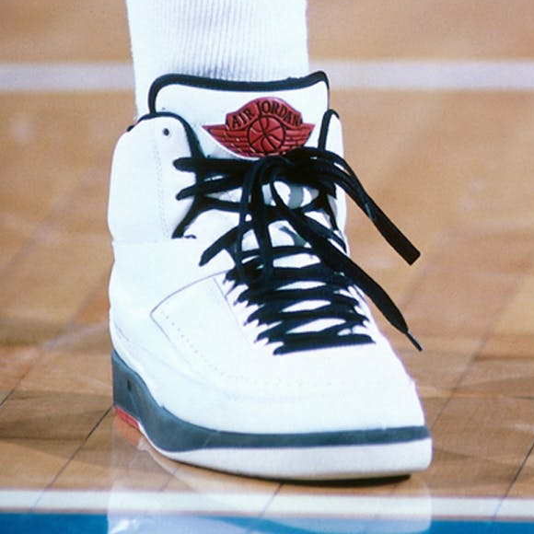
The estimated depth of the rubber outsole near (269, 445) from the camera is 1.66 m.
